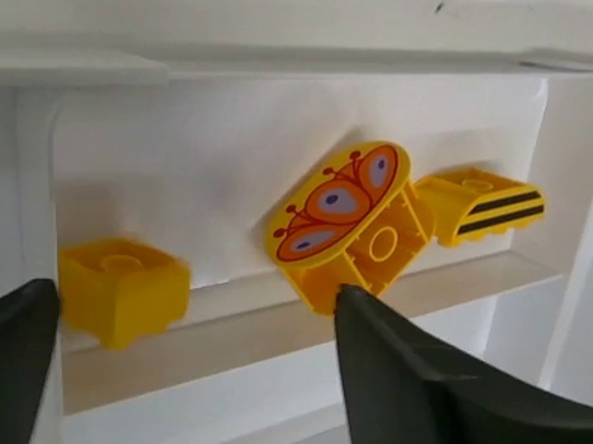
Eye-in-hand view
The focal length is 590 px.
The plain yellow brick near <120, 288> won't move. To reach it, does the butterfly brick near <341, 206> go up or down in the image?
[A] down [B] up
Answer:
[A]
Is the striped brick near <484, 203> positioned to the right of the end effector?
[A] No [B] Yes
Answer:
[B]
To get to the plain yellow brick near <120, 288>, must the butterfly brick near <341, 206> move right or left in the picture?
[A] left [B] right
Answer:
[A]
To land on the striped brick near <484, 203>, should the plain yellow brick near <120, 288> move up or down on screen?
[A] down [B] up
Answer:
[B]
